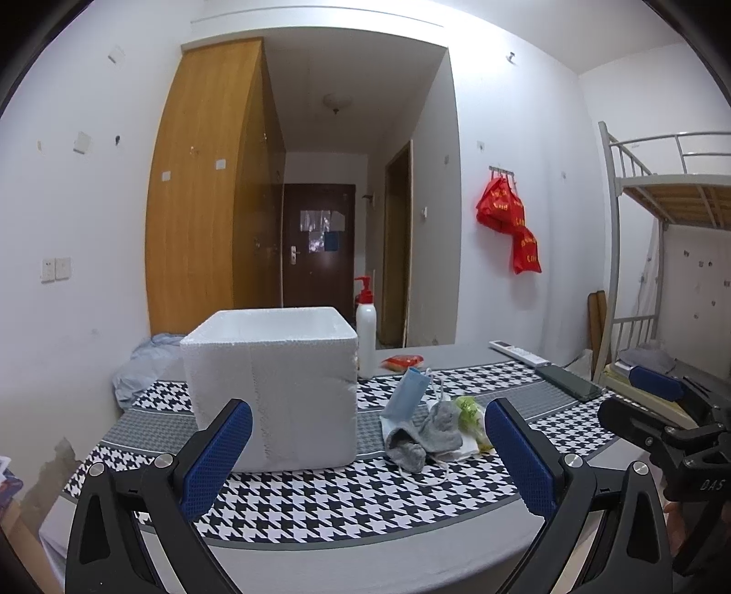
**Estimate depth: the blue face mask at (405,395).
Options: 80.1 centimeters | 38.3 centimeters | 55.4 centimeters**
38.3 centimeters

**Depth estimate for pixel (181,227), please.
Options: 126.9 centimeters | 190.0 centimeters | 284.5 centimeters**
126.9 centimeters

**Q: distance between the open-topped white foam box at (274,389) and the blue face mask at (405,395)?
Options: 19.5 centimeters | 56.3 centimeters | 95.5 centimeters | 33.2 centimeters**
19.5 centimeters

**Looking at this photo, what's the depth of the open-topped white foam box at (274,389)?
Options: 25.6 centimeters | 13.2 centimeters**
25.6 centimeters

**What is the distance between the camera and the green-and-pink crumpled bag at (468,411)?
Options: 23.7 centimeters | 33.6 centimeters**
33.6 centimeters

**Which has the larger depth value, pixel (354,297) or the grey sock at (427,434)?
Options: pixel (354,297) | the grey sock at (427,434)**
pixel (354,297)

